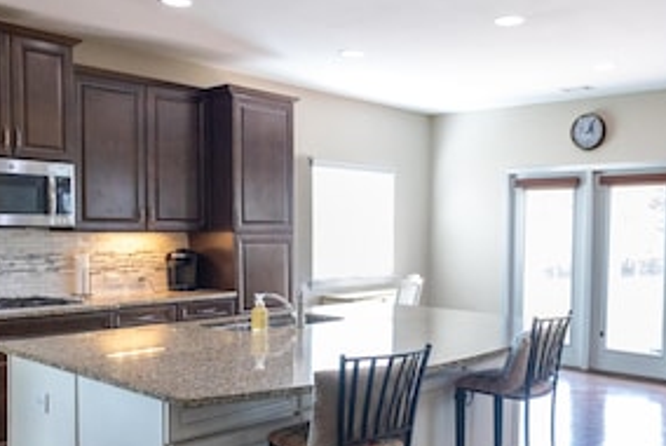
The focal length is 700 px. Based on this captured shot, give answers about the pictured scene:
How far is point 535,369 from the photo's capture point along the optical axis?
307 cm

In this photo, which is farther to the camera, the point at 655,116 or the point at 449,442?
the point at 655,116

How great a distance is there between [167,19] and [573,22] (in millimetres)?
2456

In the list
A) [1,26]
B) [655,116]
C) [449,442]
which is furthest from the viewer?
[655,116]

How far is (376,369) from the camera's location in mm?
2274

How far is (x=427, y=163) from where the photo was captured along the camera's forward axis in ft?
25.3

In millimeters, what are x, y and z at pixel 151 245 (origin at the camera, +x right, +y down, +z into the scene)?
(-1330, 181, 5483)

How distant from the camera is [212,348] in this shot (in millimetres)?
2989

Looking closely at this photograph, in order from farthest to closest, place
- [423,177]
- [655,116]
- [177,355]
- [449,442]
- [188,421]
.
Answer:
[423,177]
[655,116]
[449,442]
[177,355]
[188,421]

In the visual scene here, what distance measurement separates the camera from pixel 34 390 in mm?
2954

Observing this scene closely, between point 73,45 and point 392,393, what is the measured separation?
337 cm

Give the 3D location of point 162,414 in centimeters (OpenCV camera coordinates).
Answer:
(-54, 62, 233)

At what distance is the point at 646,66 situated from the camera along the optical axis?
5166 mm

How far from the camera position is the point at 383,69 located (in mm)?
5590

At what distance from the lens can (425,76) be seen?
5776 millimetres

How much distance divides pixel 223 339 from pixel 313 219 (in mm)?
3364

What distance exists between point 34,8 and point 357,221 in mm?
3459

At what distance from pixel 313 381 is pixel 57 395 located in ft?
3.66

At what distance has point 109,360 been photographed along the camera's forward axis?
268 centimetres

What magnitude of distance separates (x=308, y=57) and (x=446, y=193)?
282 centimetres

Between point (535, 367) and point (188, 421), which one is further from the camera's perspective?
point (535, 367)

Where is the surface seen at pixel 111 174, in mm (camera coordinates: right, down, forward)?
(-1453, -309, 4965)

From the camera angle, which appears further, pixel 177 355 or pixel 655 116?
pixel 655 116
